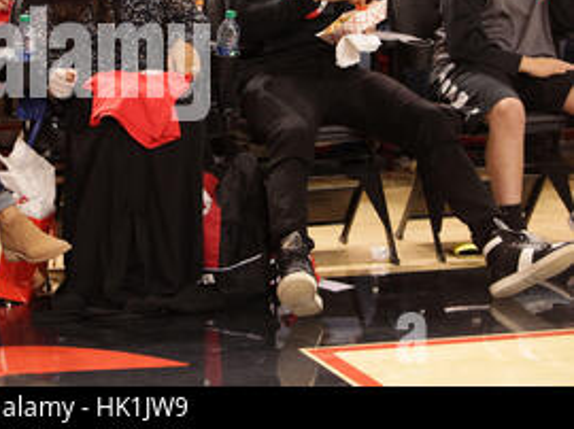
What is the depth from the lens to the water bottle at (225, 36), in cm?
998.4
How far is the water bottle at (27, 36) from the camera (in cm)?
968.7
